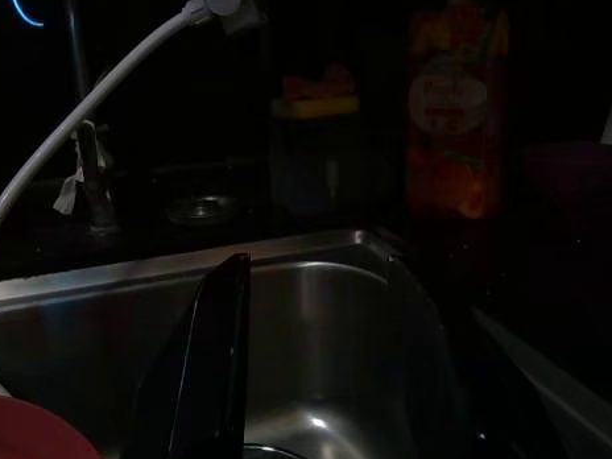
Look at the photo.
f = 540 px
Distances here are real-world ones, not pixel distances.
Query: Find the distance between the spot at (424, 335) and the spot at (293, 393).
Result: In the real scene, the spot at (424, 335) and the spot at (293, 393) are separated by 0.484 meters, point to point.
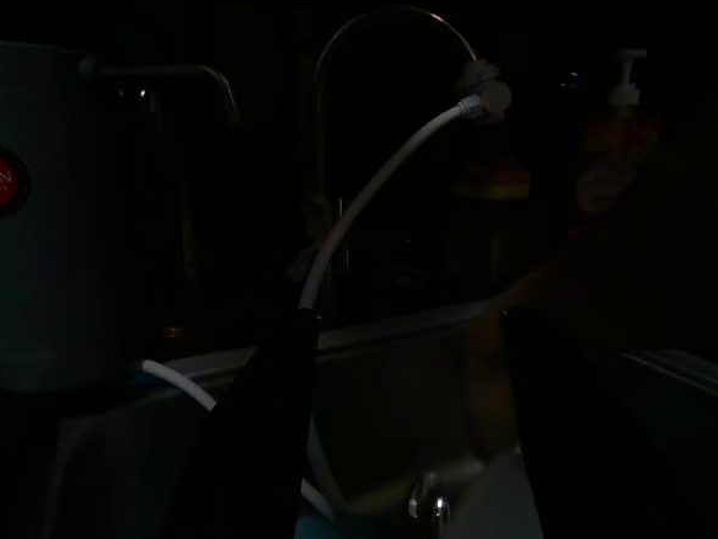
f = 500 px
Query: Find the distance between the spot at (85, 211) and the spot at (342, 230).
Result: In the real scene, the spot at (85, 211) and the spot at (342, 230) are separated by 0.190 meters, point to point.
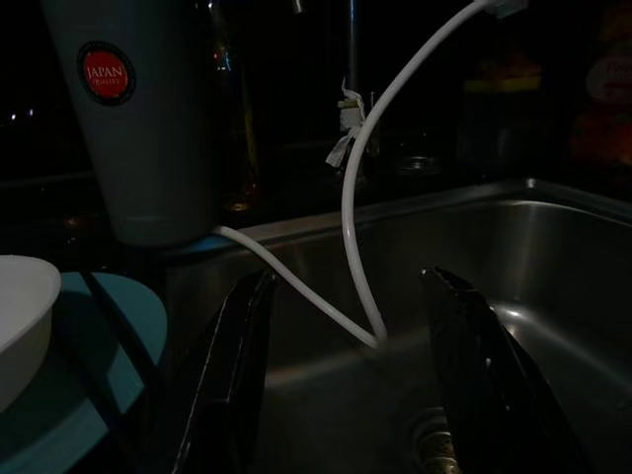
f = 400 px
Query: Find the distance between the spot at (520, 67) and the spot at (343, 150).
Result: In the real scene, the spot at (520, 67) and the spot at (343, 150) are separated by 0.284 meters, point to point.
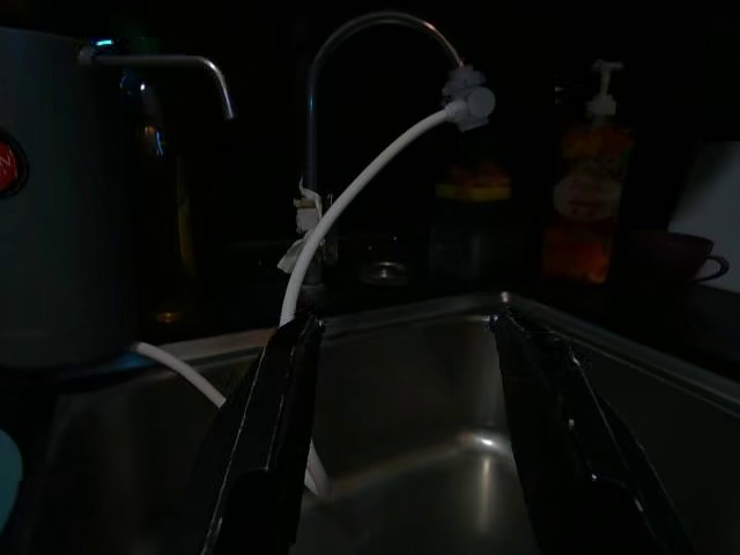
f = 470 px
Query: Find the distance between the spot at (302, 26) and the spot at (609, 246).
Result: In the real scene, the spot at (302, 26) and the spot at (609, 246) are separated by 0.464 meters, point to point.
